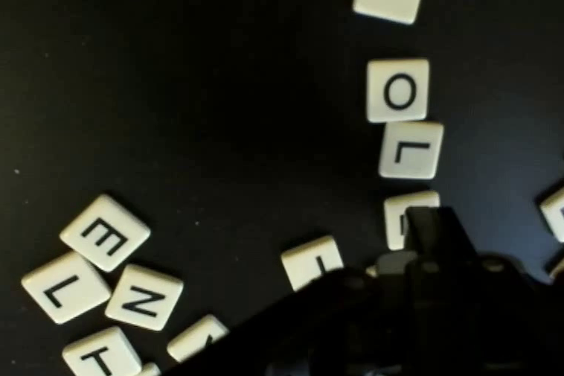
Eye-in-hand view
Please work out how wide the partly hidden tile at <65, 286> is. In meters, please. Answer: That'd be about 0.021 m.
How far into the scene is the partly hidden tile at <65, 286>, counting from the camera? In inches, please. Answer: The depth is 6.7 in.
